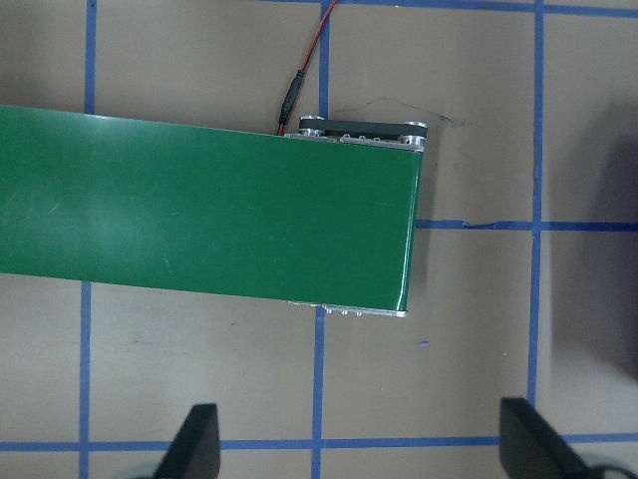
distance from camera to the point at (158, 394) (centimetres) = 49.2
est. distance the point at (301, 445) to the point at (366, 208) (centimetres) = 27.3
the point at (221, 131) to the point at (158, 394) dist (centimetres) = 28.7
closest between the point at (366, 208) and the point at (301, 445) = point at (366, 208)
range to the point at (57, 372) (centimetres) = 48.4
farther item, the point at (221, 131) vs the point at (494, 215) = point at (494, 215)
distance camera to the point at (165, 17) (centimetres) = 48.3
the point at (57, 372) to the point at (494, 215) dist (centimetres) = 50.1
